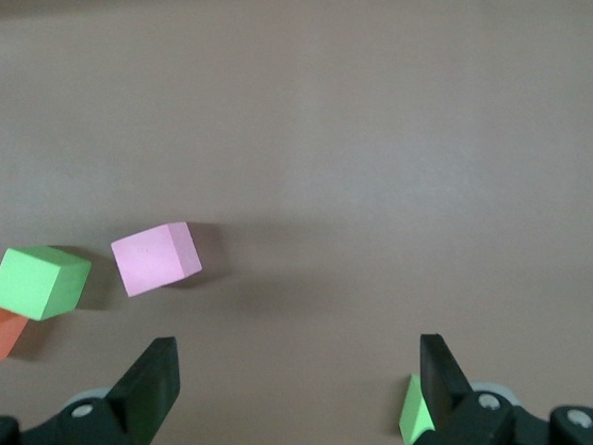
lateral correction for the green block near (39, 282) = left
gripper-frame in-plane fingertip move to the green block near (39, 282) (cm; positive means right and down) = -28.4, 6.4
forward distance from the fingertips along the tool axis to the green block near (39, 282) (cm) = 25.5
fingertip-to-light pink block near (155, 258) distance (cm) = 30.5
